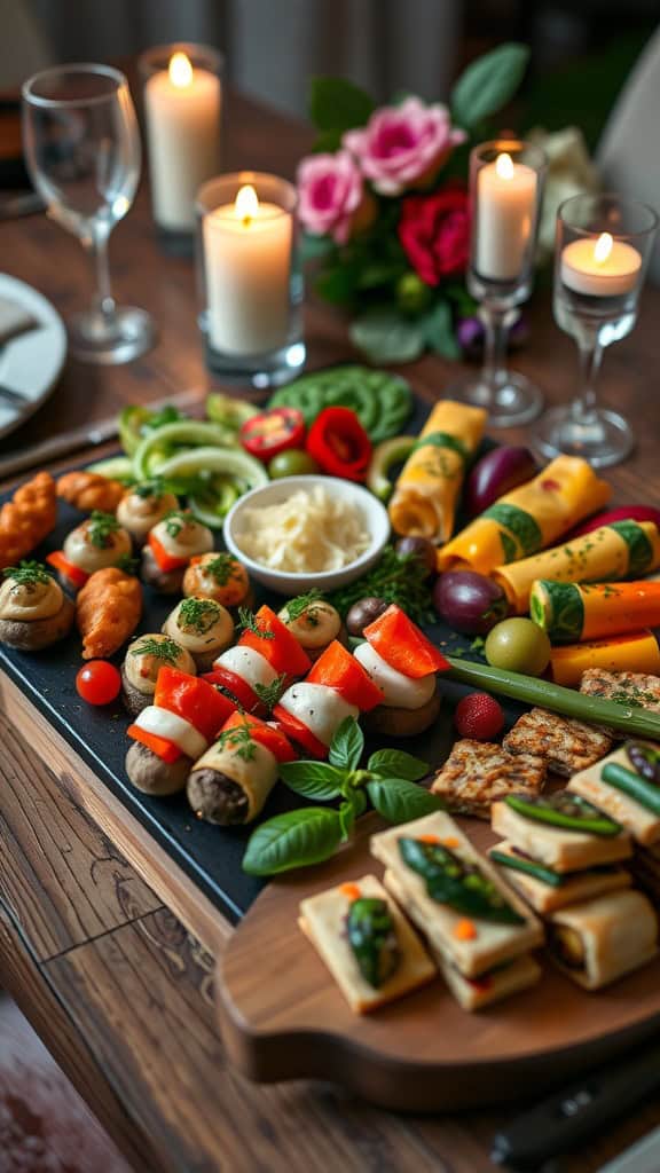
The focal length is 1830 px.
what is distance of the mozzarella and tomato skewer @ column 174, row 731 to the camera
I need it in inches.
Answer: 35.5 inches
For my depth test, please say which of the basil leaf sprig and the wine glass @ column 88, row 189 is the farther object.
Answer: the wine glass
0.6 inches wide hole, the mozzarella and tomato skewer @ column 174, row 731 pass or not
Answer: no
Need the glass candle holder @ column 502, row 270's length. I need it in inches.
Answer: 6.9 inches
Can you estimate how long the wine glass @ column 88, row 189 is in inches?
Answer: 7.7 inches
